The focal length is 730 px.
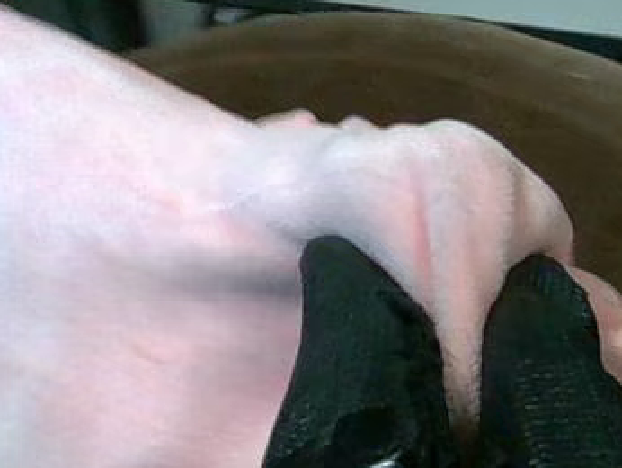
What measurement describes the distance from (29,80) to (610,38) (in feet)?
1.635

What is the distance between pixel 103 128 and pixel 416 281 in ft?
0.300

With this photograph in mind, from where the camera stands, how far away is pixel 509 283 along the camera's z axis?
7.7 centimetres

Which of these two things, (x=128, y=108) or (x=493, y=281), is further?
(x=128, y=108)

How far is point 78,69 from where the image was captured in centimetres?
16.1

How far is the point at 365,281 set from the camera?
7.7 centimetres

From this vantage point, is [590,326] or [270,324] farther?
[270,324]

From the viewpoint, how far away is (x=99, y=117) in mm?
150

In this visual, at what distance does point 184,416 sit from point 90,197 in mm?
46

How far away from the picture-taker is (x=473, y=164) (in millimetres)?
83

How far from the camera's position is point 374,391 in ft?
0.206

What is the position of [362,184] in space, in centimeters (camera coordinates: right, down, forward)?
(0.6, -0.6, 8.7)

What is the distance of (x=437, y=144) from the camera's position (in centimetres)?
8.6

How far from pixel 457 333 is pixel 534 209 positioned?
21 mm

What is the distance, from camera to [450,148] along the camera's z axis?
0.277 feet

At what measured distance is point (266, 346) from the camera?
112mm

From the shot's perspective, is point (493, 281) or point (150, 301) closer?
point (493, 281)

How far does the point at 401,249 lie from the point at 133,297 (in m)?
0.066

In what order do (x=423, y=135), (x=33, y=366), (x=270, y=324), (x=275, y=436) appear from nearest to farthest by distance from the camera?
(x=275, y=436) → (x=423, y=135) → (x=270, y=324) → (x=33, y=366)

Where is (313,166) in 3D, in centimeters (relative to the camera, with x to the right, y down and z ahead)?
(0.1, -0.9, 10.0)

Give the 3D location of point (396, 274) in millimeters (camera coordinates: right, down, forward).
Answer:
(9, 4, 78)

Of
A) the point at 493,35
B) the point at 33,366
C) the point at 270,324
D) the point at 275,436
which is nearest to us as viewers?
the point at 275,436

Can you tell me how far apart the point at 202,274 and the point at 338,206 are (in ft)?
0.128
